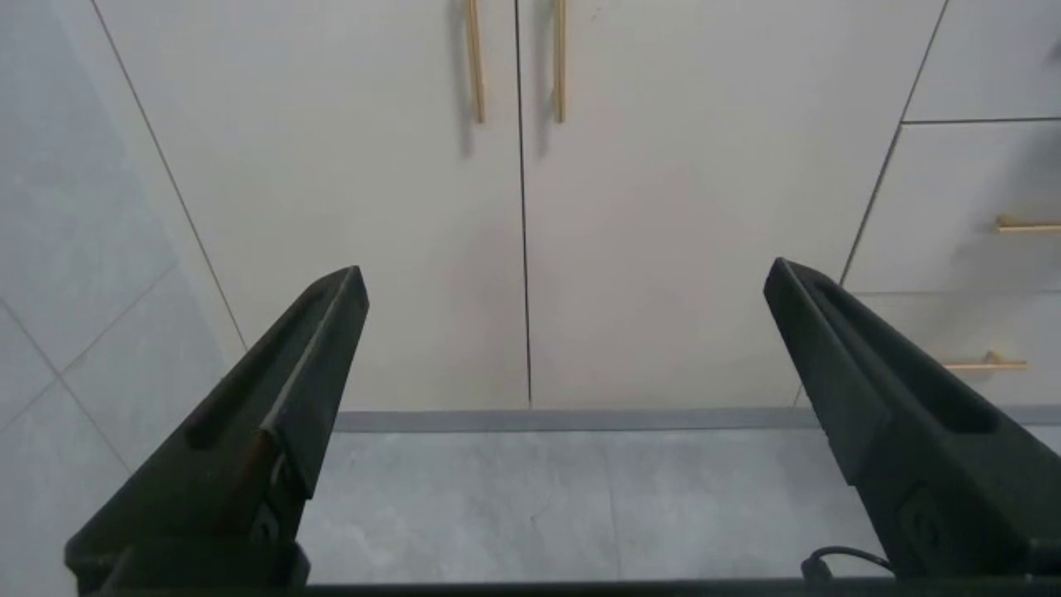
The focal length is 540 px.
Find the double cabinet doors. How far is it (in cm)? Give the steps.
Pixel: (665, 198)
Opposite edges: (186, 204), (866, 204)
Apparent size = 866 - 186 = 680 px
Actual size ≈ 79.9 cm
Distance from the camera = focal length · actual size / apparent size = 540 · 79.9 / 680 = 63.5 cm
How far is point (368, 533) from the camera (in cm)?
83.7
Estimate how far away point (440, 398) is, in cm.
84.3
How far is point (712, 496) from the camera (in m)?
0.86
